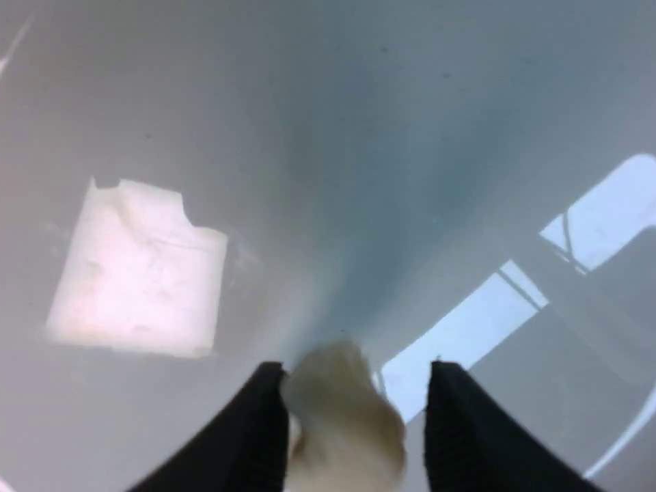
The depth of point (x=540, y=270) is 15.6 centimetres.
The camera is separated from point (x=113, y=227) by 13.6 centimetres.
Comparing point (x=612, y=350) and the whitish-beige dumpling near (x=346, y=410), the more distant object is point (x=612, y=350).
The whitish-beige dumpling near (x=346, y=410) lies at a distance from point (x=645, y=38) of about 10.3 centimetres.
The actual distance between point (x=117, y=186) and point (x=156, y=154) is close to 1.1 centimetres.
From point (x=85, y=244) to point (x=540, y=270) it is 10.9 centimetres.
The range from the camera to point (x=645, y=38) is 13.4 centimetres.
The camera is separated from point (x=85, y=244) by 13.7 centimetres.
